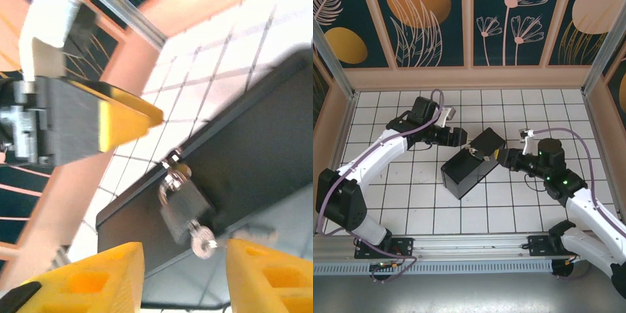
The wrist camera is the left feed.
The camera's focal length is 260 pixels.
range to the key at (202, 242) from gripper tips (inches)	2.2
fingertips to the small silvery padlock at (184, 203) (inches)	2.8
